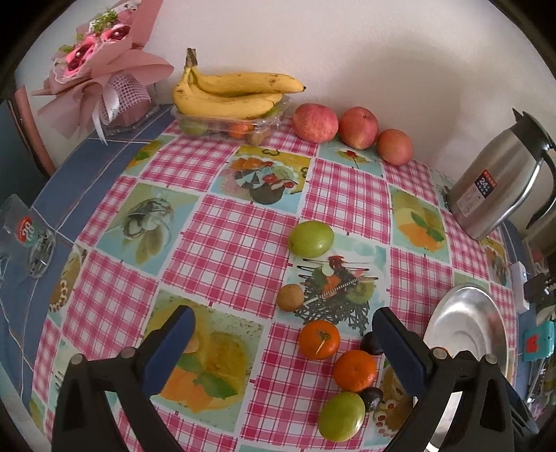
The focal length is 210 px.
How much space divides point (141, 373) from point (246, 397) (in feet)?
0.465

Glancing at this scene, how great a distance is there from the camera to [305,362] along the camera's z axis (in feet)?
0.595

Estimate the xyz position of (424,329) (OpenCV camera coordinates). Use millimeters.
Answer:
(175, 104, 205)

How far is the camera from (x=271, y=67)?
0.977ft

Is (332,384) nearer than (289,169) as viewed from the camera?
Yes

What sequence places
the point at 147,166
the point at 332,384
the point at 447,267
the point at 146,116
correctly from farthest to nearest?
the point at 146,116 → the point at 147,166 → the point at 447,267 → the point at 332,384

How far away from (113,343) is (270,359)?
0.171 m

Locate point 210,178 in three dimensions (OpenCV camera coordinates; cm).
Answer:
(-9.9, -9.2, 27.2)

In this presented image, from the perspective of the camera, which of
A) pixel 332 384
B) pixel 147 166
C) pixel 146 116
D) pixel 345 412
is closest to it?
pixel 345 412

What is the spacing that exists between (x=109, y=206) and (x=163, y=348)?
0.922 ft

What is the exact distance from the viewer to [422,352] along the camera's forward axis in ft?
0.214

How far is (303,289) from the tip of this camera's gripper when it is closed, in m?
0.091

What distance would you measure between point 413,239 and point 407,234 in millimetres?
11

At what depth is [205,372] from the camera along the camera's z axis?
0.164 meters

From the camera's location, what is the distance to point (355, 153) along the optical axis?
348 millimetres

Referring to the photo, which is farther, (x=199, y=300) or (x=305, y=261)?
(x=305, y=261)

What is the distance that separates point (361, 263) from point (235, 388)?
192 mm

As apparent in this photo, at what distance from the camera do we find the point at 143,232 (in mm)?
223

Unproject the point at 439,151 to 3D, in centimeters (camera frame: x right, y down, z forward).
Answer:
(34.7, -20.5, 34.2)

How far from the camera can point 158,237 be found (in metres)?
0.224

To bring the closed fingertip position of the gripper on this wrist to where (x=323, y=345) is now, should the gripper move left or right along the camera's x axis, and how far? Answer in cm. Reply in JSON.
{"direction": "right", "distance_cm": 3.4}

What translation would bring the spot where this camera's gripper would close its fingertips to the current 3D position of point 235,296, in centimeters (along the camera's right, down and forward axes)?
(-4.6, 1.6, 7.4)

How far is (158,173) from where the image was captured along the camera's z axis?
26.9 cm

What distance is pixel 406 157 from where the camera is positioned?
319 millimetres

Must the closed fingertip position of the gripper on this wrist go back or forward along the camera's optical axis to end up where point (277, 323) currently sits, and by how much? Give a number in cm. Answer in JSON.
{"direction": "forward", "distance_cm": 6.7}

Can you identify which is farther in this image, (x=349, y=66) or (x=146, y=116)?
(x=146, y=116)

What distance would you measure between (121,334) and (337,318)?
231mm
